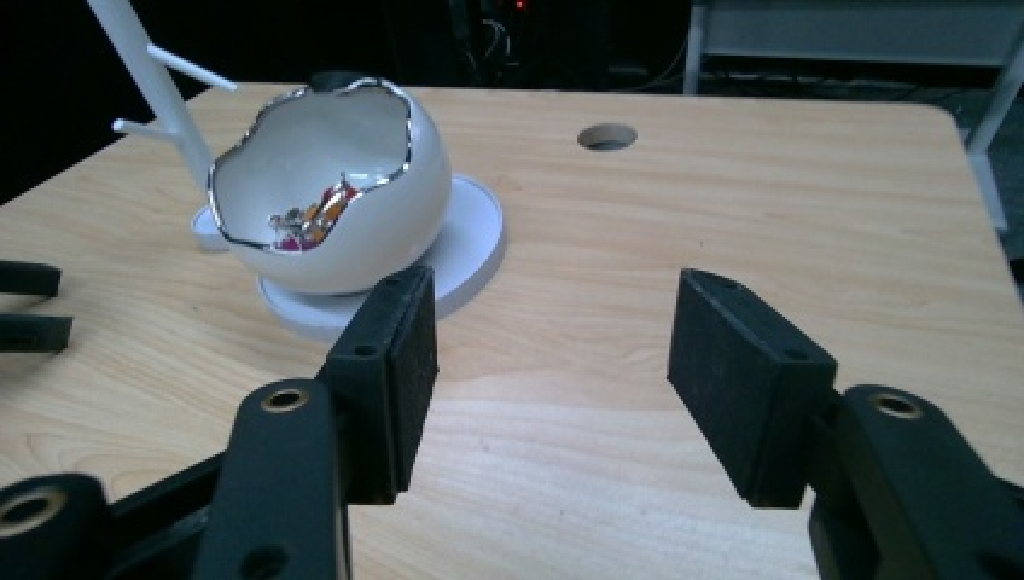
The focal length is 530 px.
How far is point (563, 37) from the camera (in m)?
1.758
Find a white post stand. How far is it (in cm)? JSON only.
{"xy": [148, 59], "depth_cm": 32.7}
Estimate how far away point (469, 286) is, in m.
0.315
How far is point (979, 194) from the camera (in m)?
0.329
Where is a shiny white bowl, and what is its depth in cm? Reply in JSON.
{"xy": [353, 136], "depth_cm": 34.8}
